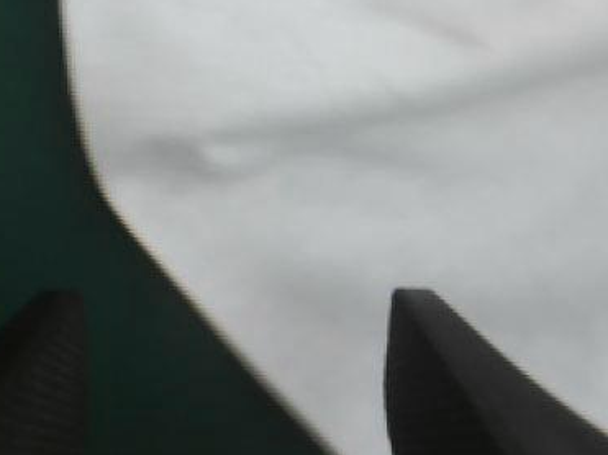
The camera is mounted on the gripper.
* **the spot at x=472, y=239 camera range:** 0.164 metres
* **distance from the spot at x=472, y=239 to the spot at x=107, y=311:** 0.072 metres
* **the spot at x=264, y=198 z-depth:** 0.155 metres
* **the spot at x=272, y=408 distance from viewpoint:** 0.155 metres
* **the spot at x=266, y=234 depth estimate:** 0.155 metres
